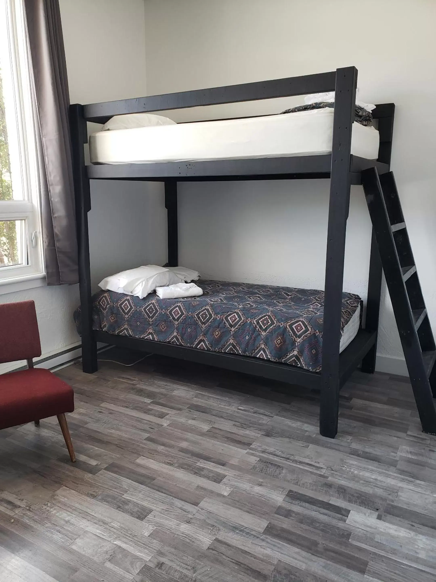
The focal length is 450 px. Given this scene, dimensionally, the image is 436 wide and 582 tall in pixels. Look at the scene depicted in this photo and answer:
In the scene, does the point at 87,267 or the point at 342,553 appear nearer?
the point at 342,553

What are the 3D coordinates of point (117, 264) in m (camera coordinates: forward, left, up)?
(3.57, 0.79, 0.21)

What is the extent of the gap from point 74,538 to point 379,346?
226cm

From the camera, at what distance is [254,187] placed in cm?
339

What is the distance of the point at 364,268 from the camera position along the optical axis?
3086 mm

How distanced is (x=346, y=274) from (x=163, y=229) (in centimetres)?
159

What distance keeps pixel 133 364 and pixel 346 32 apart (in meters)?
2.61

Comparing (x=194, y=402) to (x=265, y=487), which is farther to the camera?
(x=194, y=402)

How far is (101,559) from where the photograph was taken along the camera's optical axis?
4.93 ft

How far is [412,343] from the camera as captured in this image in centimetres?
228

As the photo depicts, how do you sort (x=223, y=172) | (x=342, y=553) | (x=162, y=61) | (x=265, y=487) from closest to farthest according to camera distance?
(x=342, y=553)
(x=265, y=487)
(x=223, y=172)
(x=162, y=61)

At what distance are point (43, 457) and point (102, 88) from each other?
8.33 feet

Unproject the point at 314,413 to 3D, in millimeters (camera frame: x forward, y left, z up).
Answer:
(2512, -534, -678)

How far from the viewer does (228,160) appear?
2.33 meters

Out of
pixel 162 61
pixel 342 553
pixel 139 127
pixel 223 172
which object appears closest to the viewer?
pixel 342 553

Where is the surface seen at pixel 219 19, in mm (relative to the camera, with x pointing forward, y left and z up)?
(3309, -14, 1979)

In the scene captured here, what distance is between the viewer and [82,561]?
58.9 inches

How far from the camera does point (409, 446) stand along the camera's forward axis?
2.18m

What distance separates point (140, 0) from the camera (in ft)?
11.7

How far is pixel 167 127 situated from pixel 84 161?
0.68 meters

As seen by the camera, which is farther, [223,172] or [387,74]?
[387,74]

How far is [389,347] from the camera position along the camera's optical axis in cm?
308

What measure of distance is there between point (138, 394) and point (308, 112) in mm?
1829
